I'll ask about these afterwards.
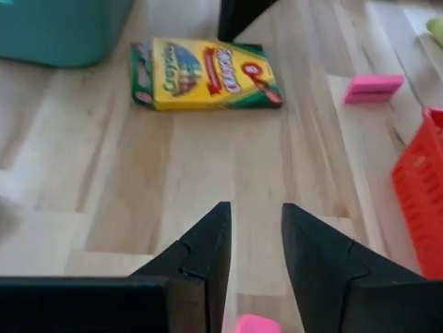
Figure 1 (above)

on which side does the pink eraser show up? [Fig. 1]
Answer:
right
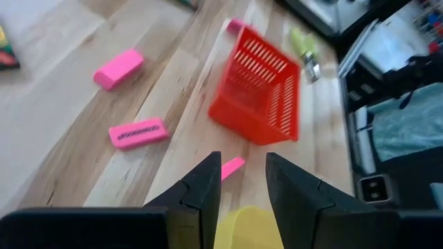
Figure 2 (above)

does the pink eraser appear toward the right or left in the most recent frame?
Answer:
left
